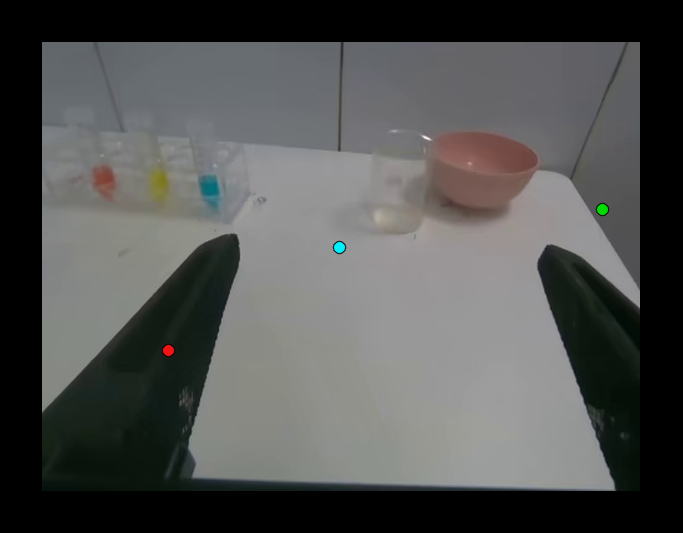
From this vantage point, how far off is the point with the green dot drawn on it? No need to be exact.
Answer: 71 cm from the camera.
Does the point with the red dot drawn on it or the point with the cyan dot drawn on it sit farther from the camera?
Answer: The point with the cyan dot drawn on it.
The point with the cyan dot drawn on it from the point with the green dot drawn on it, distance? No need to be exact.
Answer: Approximately 53 cm.
